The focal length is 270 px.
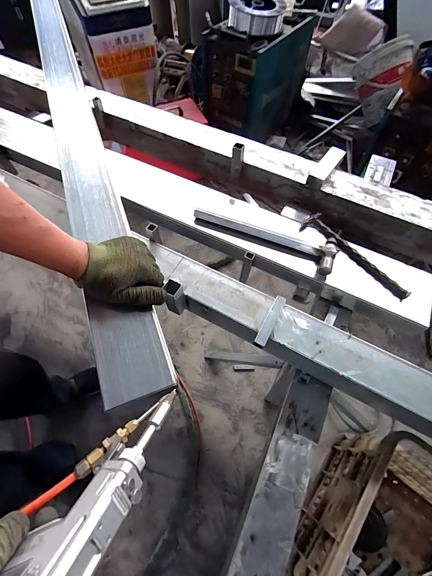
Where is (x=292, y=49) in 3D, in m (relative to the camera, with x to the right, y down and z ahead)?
(0.403, -1.262, 1.422)

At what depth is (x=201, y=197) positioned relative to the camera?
0.745 metres

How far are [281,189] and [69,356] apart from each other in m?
1.110

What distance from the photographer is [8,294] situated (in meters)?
1.341

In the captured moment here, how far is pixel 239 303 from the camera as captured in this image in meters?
0.522

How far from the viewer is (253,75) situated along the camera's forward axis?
4.453 feet

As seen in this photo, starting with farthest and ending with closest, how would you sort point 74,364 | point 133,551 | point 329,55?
point 329,55, point 74,364, point 133,551

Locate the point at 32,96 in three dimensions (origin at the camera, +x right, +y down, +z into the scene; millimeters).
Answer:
(-649, -679, 950)

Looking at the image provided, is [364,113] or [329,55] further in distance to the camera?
[329,55]

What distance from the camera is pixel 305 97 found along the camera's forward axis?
1.855 metres

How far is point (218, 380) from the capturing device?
117.0 cm

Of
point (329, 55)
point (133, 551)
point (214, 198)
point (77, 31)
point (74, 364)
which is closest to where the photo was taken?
point (214, 198)

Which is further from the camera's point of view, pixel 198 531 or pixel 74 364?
pixel 74 364

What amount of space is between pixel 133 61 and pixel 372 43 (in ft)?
5.171

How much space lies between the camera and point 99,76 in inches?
65.89

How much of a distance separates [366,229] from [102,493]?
0.737 m

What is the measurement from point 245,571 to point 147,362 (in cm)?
35.4

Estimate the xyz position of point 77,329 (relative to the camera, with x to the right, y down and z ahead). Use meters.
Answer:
(-0.655, 0.196, 1.270)

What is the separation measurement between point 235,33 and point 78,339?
5.449ft

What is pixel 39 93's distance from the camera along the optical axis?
923mm

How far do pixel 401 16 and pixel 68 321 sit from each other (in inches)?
106.94

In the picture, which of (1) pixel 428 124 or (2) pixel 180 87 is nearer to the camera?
(1) pixel 428 124

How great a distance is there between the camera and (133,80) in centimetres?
165.8
